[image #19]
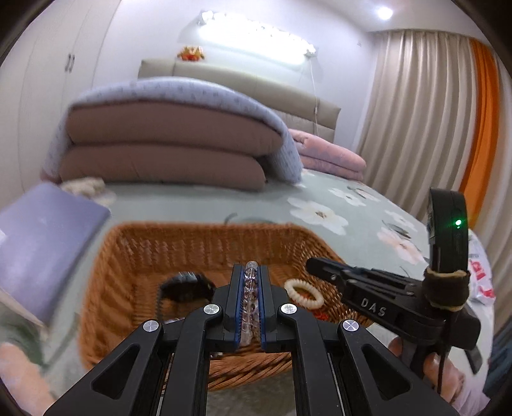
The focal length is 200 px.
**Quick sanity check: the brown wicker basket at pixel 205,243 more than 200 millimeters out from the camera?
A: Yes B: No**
A

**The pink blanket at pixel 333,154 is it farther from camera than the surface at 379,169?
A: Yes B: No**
B

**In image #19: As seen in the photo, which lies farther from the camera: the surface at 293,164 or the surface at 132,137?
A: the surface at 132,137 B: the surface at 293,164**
B

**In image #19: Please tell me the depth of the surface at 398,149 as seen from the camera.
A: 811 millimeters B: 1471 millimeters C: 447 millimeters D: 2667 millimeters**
B

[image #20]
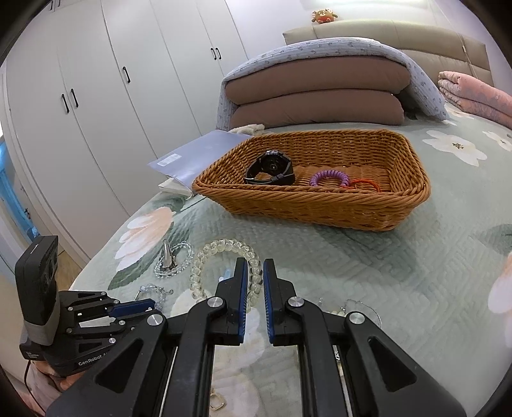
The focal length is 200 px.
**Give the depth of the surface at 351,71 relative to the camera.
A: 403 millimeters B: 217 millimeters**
A

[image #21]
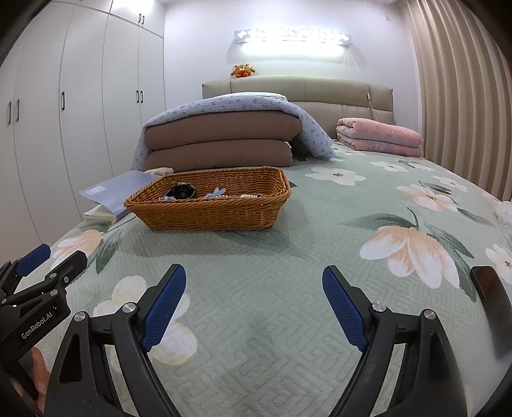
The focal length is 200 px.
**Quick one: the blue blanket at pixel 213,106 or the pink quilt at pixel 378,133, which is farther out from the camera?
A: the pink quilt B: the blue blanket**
A

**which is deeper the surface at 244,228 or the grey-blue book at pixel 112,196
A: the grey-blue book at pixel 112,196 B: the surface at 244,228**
A

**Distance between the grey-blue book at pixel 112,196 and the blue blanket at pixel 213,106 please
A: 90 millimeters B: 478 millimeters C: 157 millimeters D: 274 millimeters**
B

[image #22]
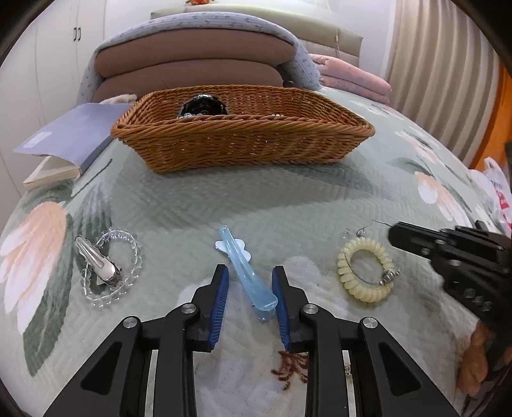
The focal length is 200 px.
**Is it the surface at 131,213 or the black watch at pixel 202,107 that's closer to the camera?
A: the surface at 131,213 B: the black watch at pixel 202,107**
A

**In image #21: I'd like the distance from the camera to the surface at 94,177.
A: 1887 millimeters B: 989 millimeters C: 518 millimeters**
B

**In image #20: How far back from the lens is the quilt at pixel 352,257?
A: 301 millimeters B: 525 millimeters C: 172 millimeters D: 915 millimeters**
C

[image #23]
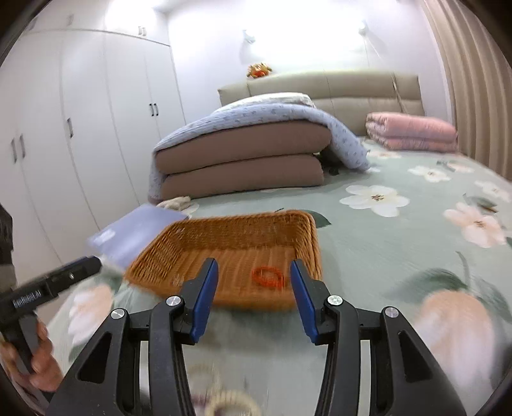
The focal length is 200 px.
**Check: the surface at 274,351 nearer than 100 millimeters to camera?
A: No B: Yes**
A

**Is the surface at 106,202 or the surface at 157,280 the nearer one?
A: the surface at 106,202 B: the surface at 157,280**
B

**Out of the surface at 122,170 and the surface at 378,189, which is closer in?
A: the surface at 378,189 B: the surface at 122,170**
A

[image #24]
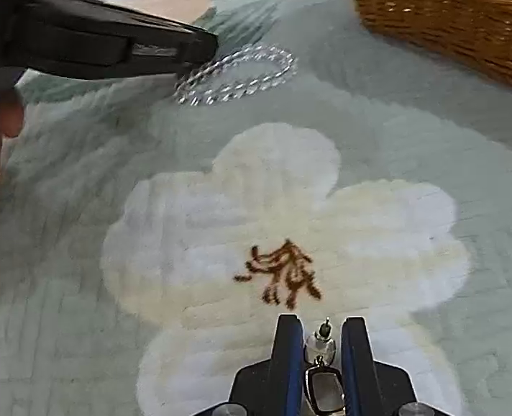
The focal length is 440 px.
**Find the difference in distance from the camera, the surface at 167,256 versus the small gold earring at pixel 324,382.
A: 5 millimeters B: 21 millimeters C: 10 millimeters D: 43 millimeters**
D

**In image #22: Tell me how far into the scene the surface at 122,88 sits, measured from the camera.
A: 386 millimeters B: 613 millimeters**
A

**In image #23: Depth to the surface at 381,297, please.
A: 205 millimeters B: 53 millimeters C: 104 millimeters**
A

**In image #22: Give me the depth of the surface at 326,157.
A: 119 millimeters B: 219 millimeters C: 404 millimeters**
B

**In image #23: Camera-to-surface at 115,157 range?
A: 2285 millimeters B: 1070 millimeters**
B

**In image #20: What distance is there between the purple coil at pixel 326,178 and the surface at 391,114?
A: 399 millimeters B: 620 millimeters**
A

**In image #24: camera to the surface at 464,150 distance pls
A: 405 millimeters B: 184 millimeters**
B

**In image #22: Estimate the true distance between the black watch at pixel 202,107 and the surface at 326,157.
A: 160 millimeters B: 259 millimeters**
A

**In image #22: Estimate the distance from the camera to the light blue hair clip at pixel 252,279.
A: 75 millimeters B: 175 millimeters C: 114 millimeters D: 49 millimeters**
C

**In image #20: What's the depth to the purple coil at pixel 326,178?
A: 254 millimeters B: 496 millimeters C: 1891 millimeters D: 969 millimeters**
A

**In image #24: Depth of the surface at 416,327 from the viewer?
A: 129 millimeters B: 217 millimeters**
A

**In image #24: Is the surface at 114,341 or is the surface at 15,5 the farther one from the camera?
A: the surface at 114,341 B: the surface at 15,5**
A

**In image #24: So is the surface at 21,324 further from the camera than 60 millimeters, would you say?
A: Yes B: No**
A

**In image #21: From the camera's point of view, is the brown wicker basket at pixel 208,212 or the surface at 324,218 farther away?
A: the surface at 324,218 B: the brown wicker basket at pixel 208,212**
A

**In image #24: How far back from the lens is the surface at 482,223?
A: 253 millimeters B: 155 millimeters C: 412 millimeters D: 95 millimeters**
B

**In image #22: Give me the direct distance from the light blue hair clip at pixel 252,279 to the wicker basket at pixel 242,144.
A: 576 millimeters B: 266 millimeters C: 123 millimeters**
C

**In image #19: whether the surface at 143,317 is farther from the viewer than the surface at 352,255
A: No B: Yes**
A

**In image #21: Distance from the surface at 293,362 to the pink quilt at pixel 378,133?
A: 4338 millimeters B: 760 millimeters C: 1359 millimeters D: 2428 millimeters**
C

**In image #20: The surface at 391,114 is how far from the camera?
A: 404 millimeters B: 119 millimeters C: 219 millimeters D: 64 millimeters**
A

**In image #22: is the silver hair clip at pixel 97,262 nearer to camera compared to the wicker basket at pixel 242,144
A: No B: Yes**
B

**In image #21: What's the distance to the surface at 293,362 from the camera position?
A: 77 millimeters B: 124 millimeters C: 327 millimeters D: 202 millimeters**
B

